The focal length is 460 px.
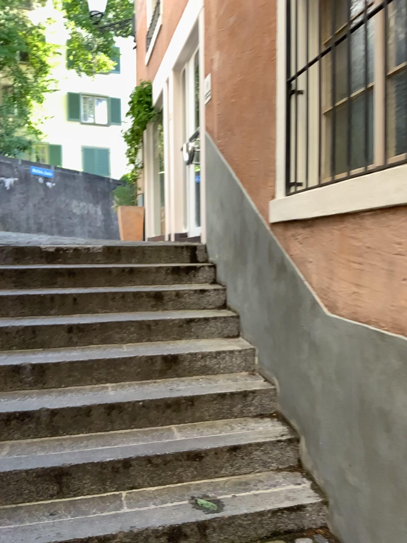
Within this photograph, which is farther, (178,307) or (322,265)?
(178,307)

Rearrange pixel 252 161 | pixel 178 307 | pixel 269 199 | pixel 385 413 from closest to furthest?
1. pixel 385 413
2. pixel 269 199
3. pixel 252 161
4. pixel 178 307

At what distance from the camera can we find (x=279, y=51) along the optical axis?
2.45 metres

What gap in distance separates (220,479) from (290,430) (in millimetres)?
452

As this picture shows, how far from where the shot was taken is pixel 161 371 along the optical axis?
8.95 feet

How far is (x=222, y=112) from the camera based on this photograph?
139 inches

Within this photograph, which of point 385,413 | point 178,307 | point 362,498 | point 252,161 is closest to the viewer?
point 385,413

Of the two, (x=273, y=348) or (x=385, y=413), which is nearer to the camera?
(x=385, y=413)

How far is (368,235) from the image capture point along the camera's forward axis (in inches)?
69.1

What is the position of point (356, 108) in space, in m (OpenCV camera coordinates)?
(0.70, -0.75, 2.11)

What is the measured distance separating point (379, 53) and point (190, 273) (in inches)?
90.1

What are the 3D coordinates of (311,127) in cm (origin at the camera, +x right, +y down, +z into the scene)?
(56, -74, 237)

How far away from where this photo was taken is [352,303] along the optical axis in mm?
1866

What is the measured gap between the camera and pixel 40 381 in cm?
255

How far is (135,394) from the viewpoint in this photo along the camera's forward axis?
2482 mm

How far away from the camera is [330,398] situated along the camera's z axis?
202 centimetres

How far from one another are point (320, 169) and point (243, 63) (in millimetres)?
1265

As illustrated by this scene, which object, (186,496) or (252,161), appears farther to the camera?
(252,161)

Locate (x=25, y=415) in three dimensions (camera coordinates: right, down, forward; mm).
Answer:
(-916, 746, 2334)

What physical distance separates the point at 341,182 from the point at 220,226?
1804mm

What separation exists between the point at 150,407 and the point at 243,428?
52cm

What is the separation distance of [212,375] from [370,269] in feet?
4.34

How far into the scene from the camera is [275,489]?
2131 millimetres
